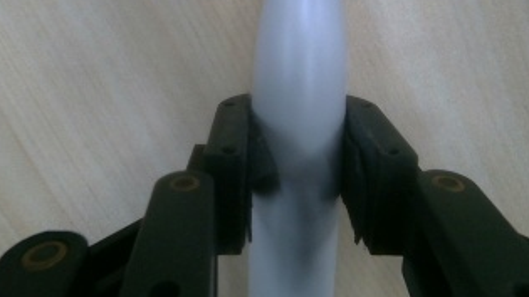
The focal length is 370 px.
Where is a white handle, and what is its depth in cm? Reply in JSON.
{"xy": [299, 66], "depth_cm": 8.0}
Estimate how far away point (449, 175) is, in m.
0.07
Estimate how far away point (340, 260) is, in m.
0.13
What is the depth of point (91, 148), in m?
0.12
